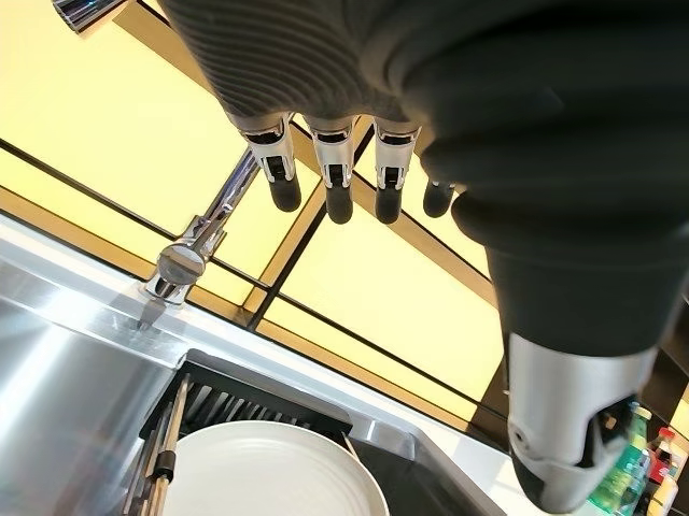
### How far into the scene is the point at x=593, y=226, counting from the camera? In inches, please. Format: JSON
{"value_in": 1.9}

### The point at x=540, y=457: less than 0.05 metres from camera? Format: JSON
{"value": false}

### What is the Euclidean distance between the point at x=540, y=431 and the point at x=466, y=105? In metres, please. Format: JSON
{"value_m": 0.066}

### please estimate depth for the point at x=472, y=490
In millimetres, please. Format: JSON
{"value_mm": 411}

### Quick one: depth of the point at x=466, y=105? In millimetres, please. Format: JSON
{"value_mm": 52}

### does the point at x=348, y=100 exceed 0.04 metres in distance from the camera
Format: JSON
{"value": true}

